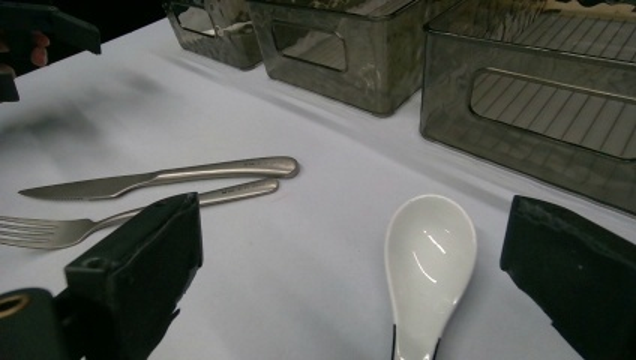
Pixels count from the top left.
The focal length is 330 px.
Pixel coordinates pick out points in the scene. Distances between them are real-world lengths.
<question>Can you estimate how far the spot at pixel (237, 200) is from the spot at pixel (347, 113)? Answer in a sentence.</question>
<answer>The spot at pixel (237, 200) lies at a distance from the spot at pixel (347, 113) of about 11.4 centimeters.</answer>
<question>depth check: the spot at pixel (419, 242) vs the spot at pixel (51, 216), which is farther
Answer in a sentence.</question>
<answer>In terms of distance to the camera, between the spot at pixel (419, 242) and the spot at pixel (51, 216) the larger belongs to the spot at pixel (51, 216).</answer>
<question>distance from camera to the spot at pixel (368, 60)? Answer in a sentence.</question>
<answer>From where the picture was taken, the spot at pixel (368, 60) is about 22.9 centimeters away.</answer>
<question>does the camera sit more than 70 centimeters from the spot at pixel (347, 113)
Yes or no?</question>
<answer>no</answer>
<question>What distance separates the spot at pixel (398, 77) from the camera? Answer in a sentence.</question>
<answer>The distance between the lens and the spot at pixel (398, 77) is 24.1 centimeters.</answer>
